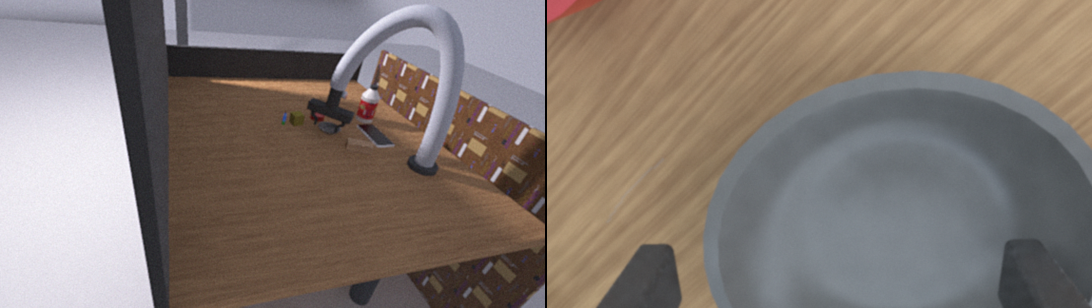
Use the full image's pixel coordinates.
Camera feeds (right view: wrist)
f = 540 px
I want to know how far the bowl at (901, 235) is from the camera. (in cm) 12.2 centimeters
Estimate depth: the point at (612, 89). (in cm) 11.6 centimeters
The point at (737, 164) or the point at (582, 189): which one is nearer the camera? The point at (737, 164)
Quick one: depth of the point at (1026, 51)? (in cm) 10.7 centimeters
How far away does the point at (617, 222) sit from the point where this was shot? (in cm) 13.1 centimeters
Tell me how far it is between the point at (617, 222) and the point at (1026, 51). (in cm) 9.9 centimeters
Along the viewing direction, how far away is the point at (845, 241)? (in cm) 12.4 centimeters
